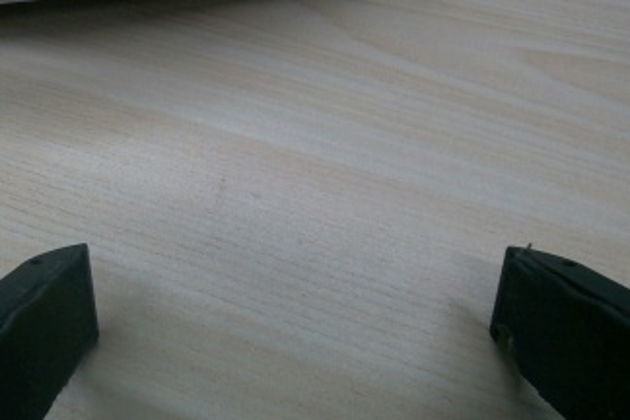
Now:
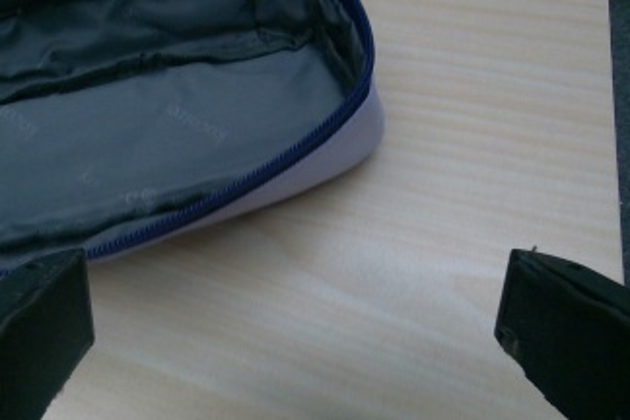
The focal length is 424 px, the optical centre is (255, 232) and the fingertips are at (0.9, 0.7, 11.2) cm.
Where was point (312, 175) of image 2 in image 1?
out of view
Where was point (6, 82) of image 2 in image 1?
out of view
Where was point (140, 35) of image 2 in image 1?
out of view
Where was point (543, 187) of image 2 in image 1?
out of view
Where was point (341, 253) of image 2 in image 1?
[397, 27]
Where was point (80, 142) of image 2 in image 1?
out of view
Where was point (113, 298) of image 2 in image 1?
[132, 55]
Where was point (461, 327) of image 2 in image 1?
[536, 92]
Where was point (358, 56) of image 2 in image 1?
out of view
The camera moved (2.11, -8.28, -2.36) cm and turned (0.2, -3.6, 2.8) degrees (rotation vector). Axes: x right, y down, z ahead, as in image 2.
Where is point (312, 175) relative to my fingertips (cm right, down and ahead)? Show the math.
In image 1: out of view, so can't triangulate
Estimated depth: about 16.5 cm
Right of the camera = (x - centre x) * depth / focal length = (312 - 255) * 16.5 / 424 = 2.2 cm
Down from the camera = (y - centre y) * depth / focal length = (175 - 232) * 16.5 / 424 = -2.2 cm
Offset = (right, down, depth) - fingertips = (2.2, -2.2, 16.5) - (0.9, 0.7, 11.2) = (1.3, -2.9, 5.3) cm
Between the fingers? no
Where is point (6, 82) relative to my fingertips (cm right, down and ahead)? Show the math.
In image 1: out of view, so can't triangulate
Estimated depth: about 21.5 cm
Right of the camera: about -12.8 cm
Down from the camera: about -7.7 cm
Offset = (right, down, depth) - fingertips = (-12.8, -7.7, 21.5) - (0.9, 0.7, 11.2) = (-13.7, -8.4, 10.3) cm
Between the fingers? no
